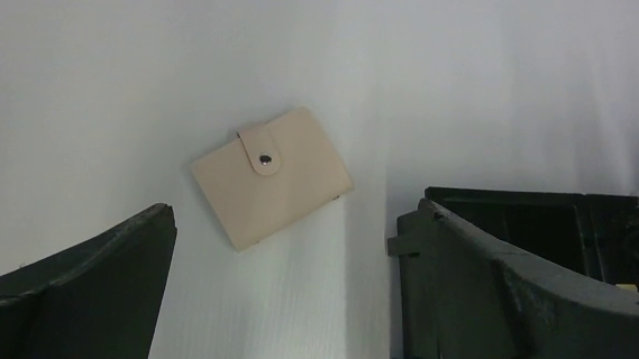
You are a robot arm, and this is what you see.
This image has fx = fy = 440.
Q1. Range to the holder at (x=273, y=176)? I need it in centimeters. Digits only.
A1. 33.8

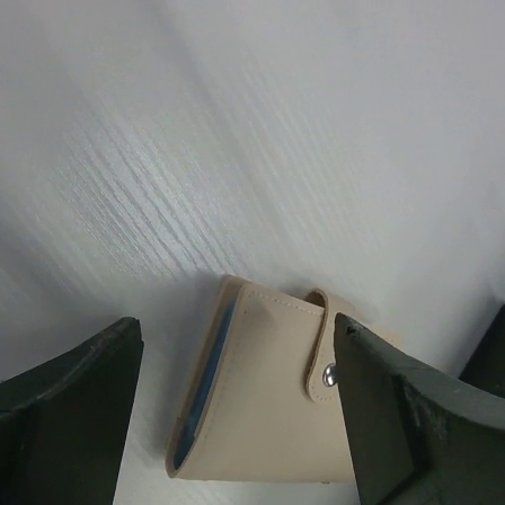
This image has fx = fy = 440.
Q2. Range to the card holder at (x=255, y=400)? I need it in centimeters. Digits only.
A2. 16.5

